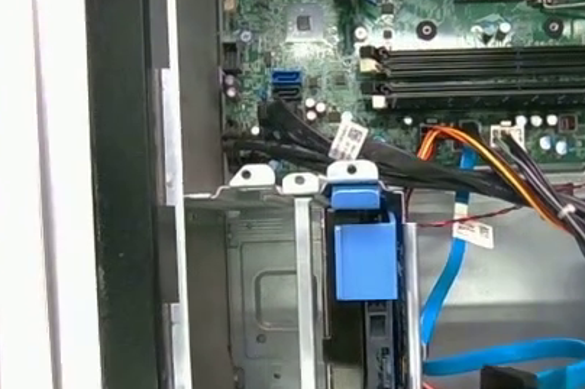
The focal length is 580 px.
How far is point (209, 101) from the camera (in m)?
0.301
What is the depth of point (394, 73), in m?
0.331
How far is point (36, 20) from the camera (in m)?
0.355
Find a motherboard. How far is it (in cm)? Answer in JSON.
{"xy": [380, 6], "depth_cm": 33.7}
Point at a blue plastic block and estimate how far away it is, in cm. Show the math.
Location: (367, 248)
Edge pixels: (364, 224), (367, 299)
Span in the image = sqrt((367 - 364)^2 + (299 - 224)^2) = 75 px
Real span: about 2.6 cm
Depth = focal length * real span / span in the image = 580 * 2.6 / 75 = 20.1 cm
